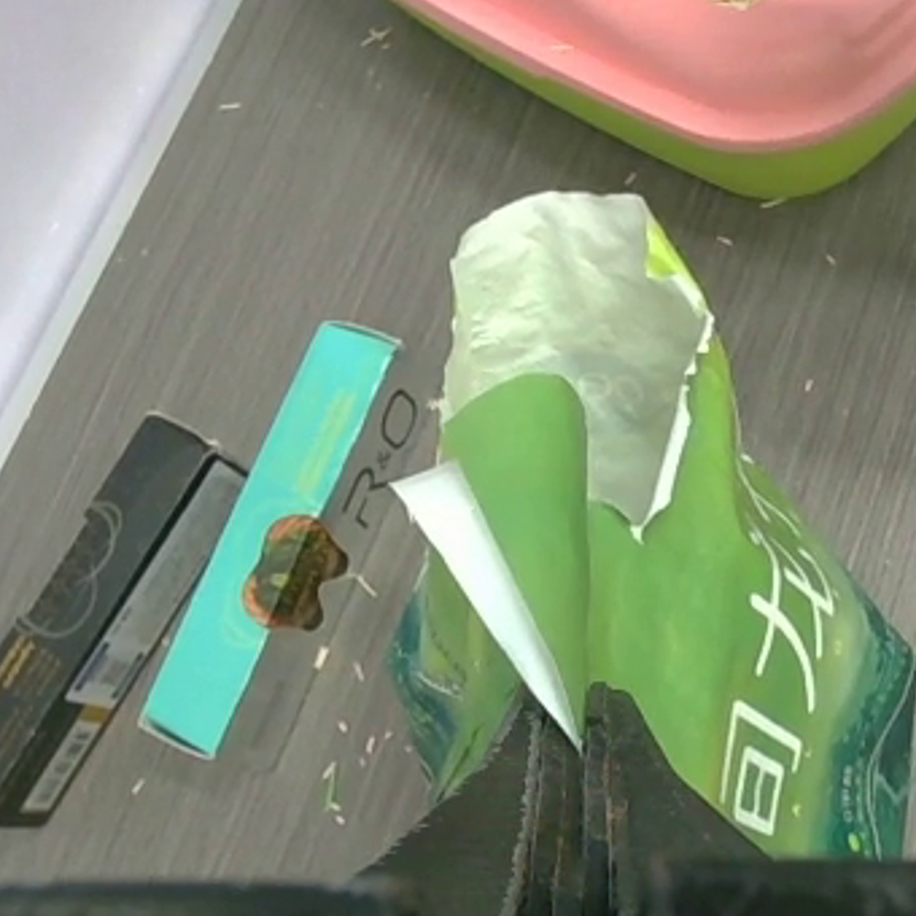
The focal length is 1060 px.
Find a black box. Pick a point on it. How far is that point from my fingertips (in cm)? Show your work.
Where the fingertips would meet: pixel (579, 709), depth ≈ 14.9 cm
Black box: pixel (12, 750), depth ≈ 43.6 cm
Forward = object depth − fingertip depth = 43.6 − 14.9 = 28.7 cm
Right of the fingertips ≈ -24.2 cm
Down from the fingertips ≈ 5.3 cm
Straight-line distance = √(forward² + right² + down²) = √(28.7² + (-24.2)² + 5.3²) = 37.9 cm
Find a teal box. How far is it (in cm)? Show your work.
Pixel: (340, 432)
Opposite edges: (191, 753), (387, 336)
Size in the image = √((387 − 191)² + (753 − 336)²) = 461 px
Physical size ≈ 18.8 cm
Distance = focal length × physical size / size in the image = 1060 × 18.8 / 461 = 43.2 cm
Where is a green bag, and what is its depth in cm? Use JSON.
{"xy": [615, 548], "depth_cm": 17.6}
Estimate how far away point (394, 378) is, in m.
0.452
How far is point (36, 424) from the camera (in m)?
0.541
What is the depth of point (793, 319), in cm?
45.5
